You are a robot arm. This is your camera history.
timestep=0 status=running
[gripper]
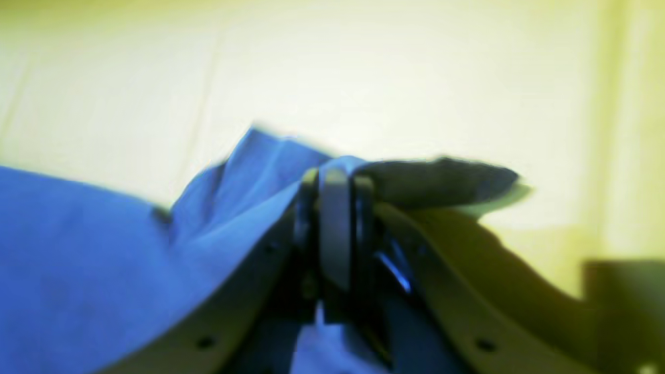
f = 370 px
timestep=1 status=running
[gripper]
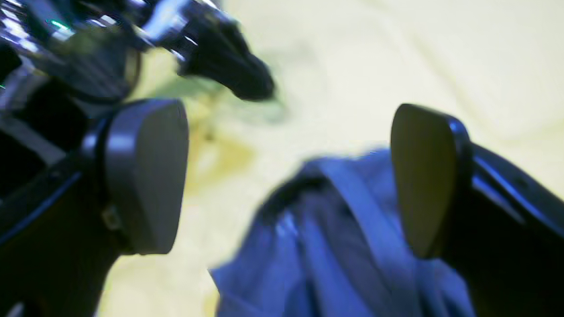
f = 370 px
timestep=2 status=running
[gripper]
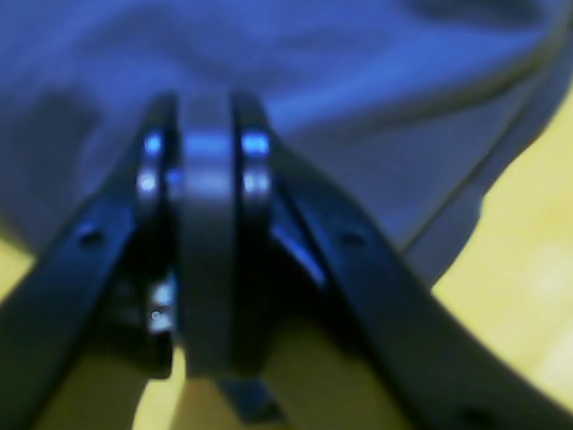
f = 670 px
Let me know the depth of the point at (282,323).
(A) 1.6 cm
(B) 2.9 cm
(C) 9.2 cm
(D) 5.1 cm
C
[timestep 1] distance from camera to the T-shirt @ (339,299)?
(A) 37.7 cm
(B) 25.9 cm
B
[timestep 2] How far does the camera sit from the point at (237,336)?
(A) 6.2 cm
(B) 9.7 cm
B
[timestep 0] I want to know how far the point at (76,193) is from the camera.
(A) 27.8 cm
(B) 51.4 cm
A
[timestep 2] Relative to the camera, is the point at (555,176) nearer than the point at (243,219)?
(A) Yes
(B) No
B
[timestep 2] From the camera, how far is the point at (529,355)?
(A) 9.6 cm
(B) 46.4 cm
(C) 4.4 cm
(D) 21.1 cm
D
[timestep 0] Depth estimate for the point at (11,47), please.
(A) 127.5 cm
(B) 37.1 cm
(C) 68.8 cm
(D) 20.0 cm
B
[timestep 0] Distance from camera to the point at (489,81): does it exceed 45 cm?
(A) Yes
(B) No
B
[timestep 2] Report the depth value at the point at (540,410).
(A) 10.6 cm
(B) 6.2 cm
B
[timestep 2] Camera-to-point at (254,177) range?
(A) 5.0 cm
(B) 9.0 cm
B
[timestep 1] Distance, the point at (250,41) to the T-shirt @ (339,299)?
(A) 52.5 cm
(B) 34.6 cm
B
